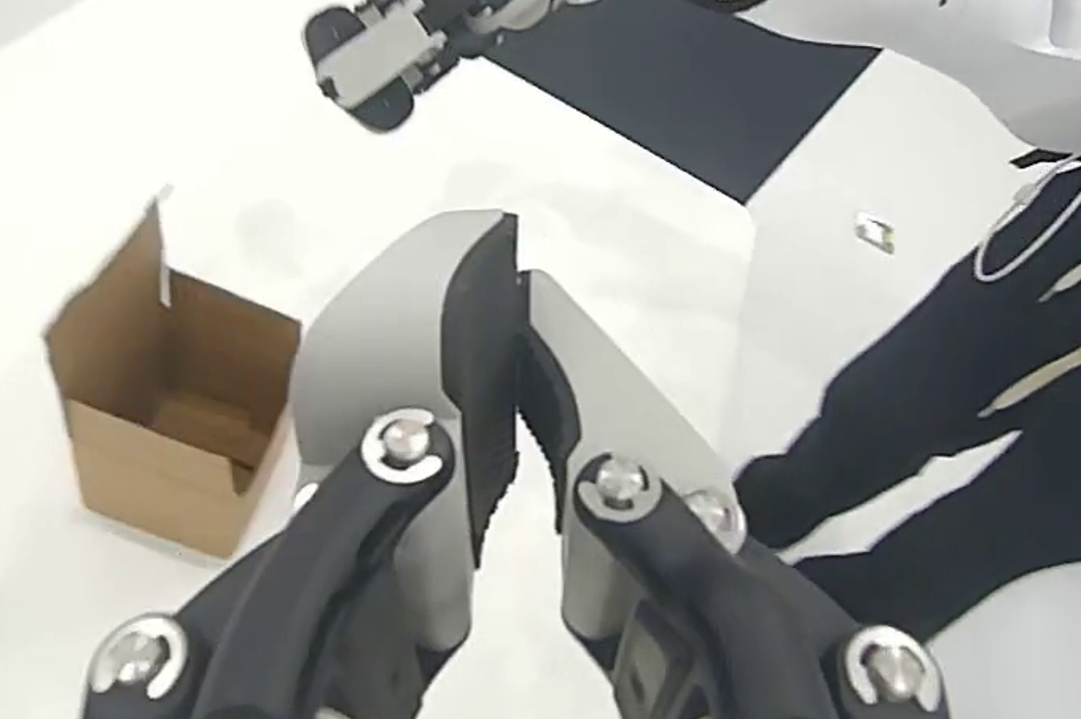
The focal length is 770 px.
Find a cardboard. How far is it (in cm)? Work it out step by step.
Position in the image: (174, 371)
Opposite edges: (86, 505), (252, 303)
Size in pixels = sqrt((252 - 86)^2 + (505 - 303)^2) = 261 px
Real size ≈ 13.1 cm
Distance = focal length * real size / size in pixels = 770 * 13.1 / 261 = 38.6 cm
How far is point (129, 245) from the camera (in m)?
0.314
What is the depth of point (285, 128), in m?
0.596
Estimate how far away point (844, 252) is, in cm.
202.8
